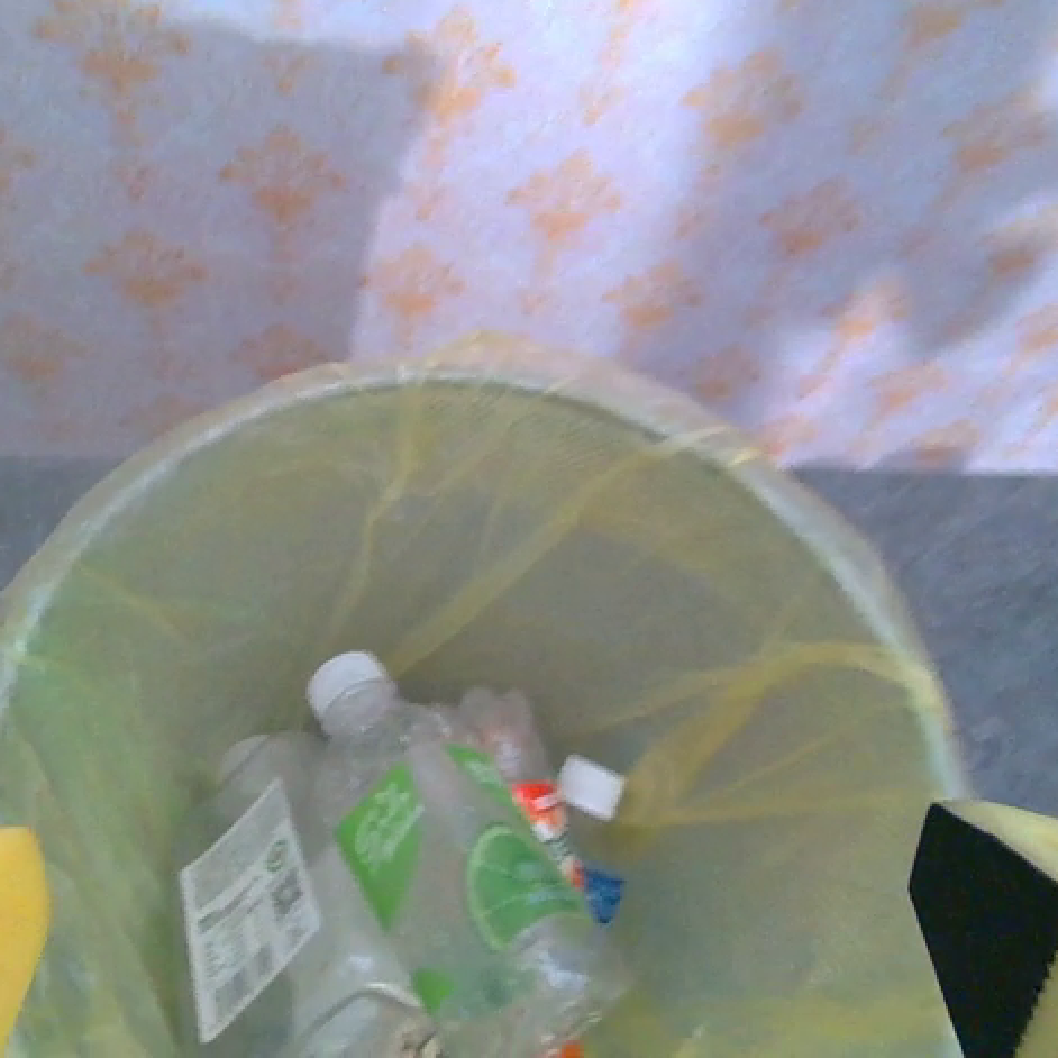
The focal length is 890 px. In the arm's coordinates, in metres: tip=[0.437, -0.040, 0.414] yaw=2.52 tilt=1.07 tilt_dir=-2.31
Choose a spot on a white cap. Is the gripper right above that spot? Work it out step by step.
White cap: pixel (353, 670)
Where the gripper would land: (325, 1036)
Error right in the image ≈ -0.001 m
Error up in the image ≈ 0.130 m
Image right, in the arm's axes = (cos(yaw), sin(yaw)) = (cos(2.52), sin(2.52)) = (-0.813, 0.582)
Image up, in the arm's axes = (-sin(yaw), cos(yaw)) = (-0.582, -0.813)
Move = error right × image right + error up × image up = -0.001 × (-0.813, 0.582) + 0.130 × (-0.582, -0.813) = (-0.075, -0.106) m
Goal = tip + move = (0.437, -0.040) + (-0.075, -0.106) = (0.362, -0.146) m
Length of the move = √((-0.075)² + (-0.106)²) = 0.130 m
Lined up (within 0.02 m)? 0.130 ≥ 0.02, so no
